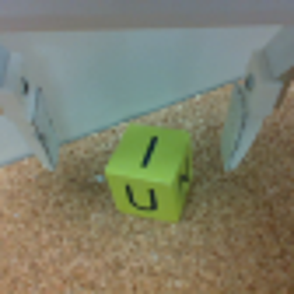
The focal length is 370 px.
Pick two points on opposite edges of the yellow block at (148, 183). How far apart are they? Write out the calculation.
Actual size ≈ 4.2 cm
Edges: (148, 127), (148, 215)
Size in the image = 215 - 127 = 88 px
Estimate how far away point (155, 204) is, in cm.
17.2
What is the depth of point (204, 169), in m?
0.20
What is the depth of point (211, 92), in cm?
23.8
